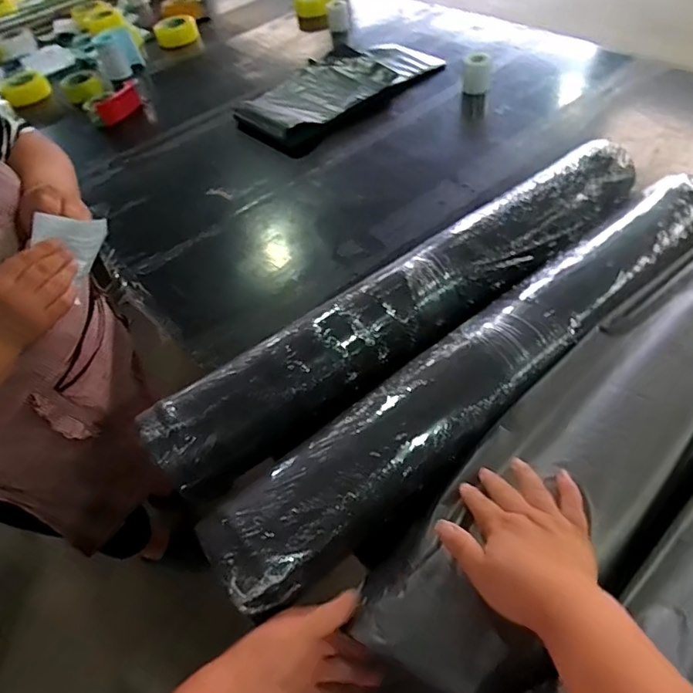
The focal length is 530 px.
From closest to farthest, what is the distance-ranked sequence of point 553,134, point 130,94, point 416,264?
point 416,264
point 553,134
point 130,94

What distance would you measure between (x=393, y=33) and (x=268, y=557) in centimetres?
156.1

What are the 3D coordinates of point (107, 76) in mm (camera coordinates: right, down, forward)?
(-687, -778, 1511)

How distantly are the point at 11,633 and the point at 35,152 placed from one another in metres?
1.266

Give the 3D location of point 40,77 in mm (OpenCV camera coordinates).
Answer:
(-885, -778, 1519)

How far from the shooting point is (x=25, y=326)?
626mm

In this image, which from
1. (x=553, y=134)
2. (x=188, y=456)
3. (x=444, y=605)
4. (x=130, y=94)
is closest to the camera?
(x=444, y=605)

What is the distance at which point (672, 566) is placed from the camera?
46.5cm

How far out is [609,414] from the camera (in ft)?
1.853

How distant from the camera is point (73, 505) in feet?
3.325

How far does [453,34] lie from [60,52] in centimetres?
132.1

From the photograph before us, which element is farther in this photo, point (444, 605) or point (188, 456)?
point (188, 456)

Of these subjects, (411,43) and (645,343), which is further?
(411,43)

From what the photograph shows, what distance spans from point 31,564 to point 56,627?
0.199 meters

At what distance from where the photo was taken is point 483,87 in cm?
127.0

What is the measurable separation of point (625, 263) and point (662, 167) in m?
0.443

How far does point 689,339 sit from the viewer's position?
60.1 cm

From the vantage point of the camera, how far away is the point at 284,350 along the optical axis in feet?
2.116

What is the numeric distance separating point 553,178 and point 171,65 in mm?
1343

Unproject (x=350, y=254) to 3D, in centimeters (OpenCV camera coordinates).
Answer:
(0.8, -16.8, 95.8)

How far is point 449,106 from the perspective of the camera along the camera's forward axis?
4.145 ft

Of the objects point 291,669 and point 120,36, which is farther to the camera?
point 120,36

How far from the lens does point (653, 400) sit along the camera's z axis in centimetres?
56.4
